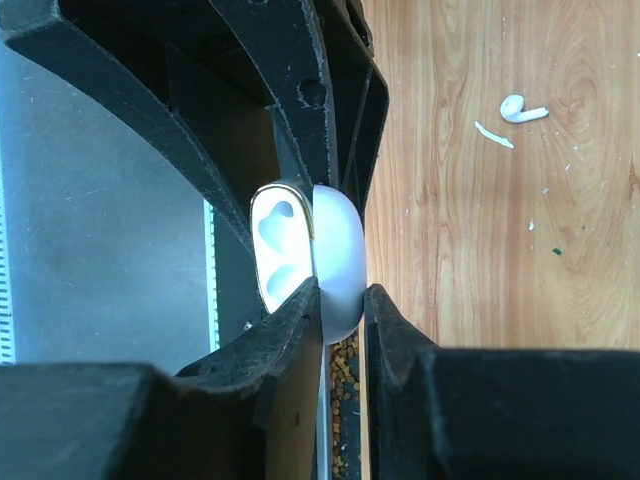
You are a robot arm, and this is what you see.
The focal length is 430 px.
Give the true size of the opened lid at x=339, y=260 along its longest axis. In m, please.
0.053
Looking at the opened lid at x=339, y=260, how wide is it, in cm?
1.8
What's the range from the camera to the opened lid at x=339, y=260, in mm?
145
